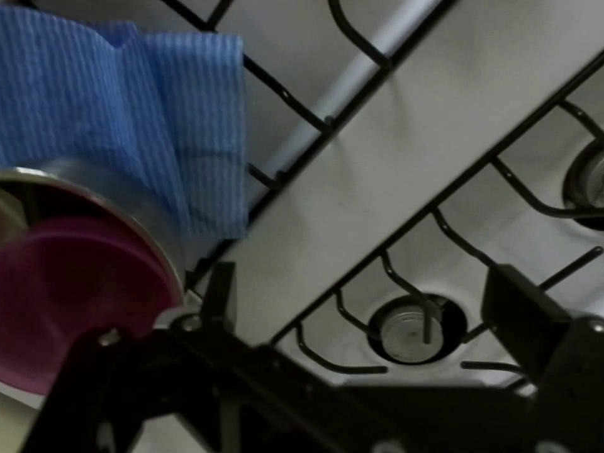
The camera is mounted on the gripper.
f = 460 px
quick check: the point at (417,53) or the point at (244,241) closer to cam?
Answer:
point at (417,53)
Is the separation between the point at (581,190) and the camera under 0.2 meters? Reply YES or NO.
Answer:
NO.
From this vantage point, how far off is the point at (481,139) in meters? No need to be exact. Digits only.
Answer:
0.35
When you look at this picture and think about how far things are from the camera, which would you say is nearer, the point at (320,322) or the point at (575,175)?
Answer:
point at (575,175)
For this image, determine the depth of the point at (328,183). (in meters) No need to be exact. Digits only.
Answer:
0.37
